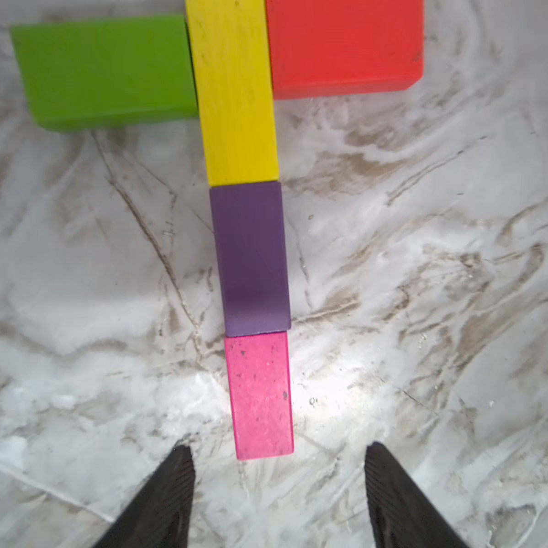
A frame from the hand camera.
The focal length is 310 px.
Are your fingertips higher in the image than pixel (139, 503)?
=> yes
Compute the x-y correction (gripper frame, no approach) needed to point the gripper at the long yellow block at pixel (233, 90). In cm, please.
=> left by 1.8 cm and up by 9.7 cm
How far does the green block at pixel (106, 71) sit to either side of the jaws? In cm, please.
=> left by 6.4 cm
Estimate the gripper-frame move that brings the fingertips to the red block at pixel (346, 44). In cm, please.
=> right by 2.6 cm, up by 11.1 cm and forward by 8.2 cm
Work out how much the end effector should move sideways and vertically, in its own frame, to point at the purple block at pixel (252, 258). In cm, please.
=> left by 1.2 cm and up by 3.8 cm
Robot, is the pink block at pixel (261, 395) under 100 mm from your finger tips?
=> yes
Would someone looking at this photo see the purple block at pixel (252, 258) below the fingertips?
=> no
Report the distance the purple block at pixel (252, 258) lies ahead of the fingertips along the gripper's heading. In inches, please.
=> around 2.4 in
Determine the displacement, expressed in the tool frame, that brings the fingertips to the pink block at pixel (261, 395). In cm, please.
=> left by 0.9 cm, down by 2.1 cm and forward by 4.5 cm
